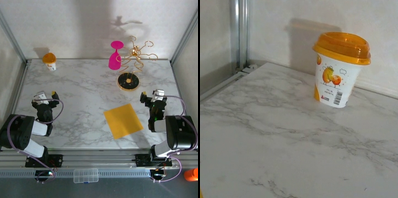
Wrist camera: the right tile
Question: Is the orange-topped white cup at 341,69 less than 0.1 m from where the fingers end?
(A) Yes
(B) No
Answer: B

